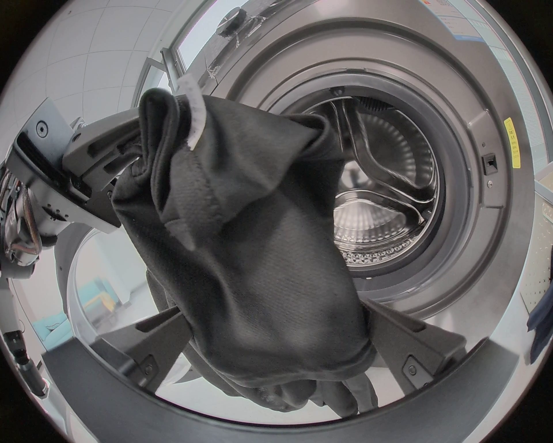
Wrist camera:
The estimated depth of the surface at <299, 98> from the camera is 14 cm.
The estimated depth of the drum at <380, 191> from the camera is 37 cm.
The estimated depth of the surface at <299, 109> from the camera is 17 cm.
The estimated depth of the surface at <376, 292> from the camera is 19 cm.
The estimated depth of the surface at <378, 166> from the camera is 35 cm.
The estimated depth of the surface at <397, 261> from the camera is 21 cm.
